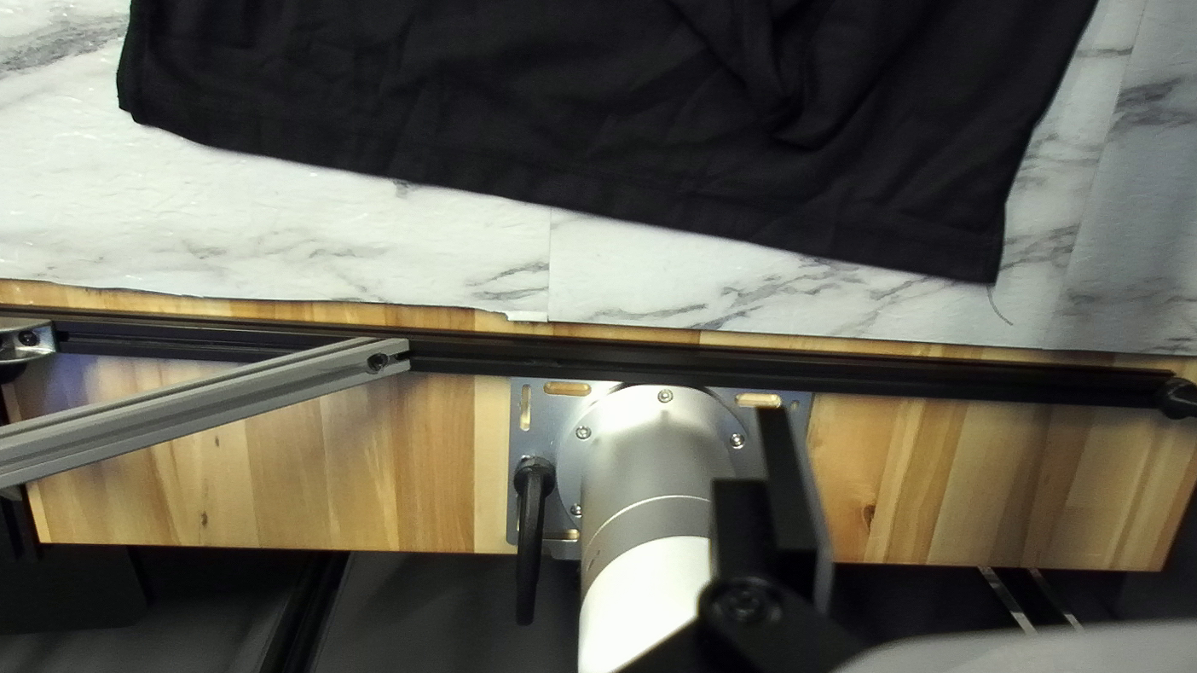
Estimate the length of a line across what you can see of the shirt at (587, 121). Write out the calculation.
Real size ≈ 47.0 cm
Edge pixels: (136, 121), (1037, 121)
Size in the image = 1037 - 136 = 901 px
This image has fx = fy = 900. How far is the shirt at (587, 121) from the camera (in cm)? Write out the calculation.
Depth = focal length * real size / size in the image = 900 * 47.0 / 901 = 46.9 cm
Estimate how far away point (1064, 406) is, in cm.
58.7
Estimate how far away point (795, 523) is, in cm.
11.4
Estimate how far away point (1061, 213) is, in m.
0.521
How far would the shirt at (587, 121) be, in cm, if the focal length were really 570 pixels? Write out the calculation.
Depth = focal length * real size / size in the image = 570 * 47.0 / 901 = 29.7 cm
